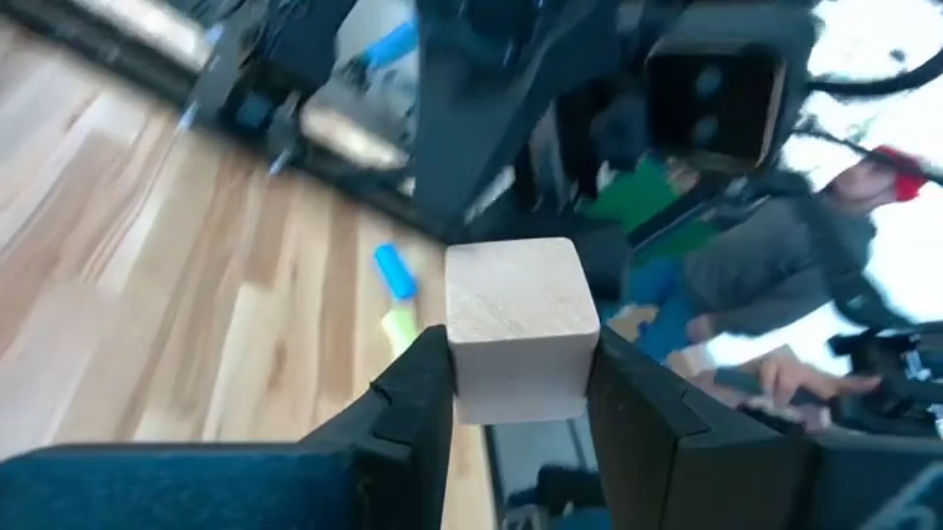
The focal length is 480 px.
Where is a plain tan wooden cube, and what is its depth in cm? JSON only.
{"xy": [519, 331], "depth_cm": 9.3}
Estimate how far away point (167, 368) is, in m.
0.381
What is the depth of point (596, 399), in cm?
9.2
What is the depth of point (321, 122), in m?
0.728
